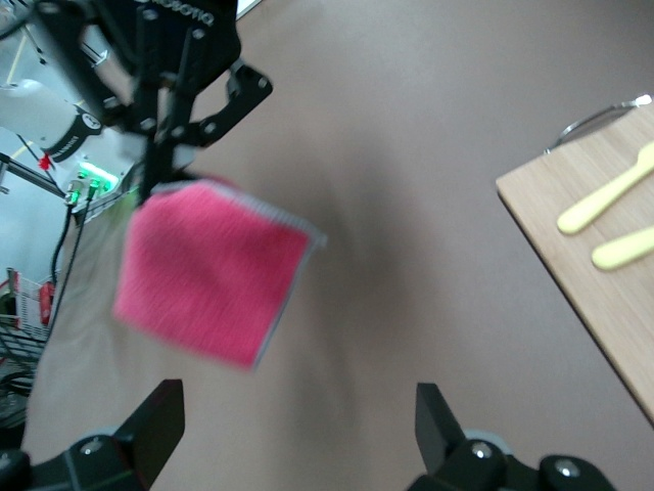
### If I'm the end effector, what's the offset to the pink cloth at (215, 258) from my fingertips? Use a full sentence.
Relative to the gripper's fingertips, the pink cloth is positioned 53 mm to the left, 46 mm up and 66 mm forward.

